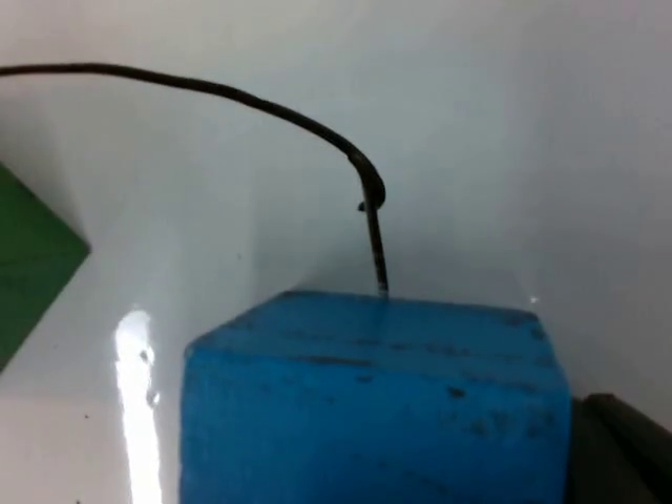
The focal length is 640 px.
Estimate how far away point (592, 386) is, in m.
0.12
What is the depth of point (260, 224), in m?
0.13
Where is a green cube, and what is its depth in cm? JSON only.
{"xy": [26, 273], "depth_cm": 12.8}
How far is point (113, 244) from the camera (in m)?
0.14
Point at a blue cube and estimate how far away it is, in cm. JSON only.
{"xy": [378, 410], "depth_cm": 8.3}
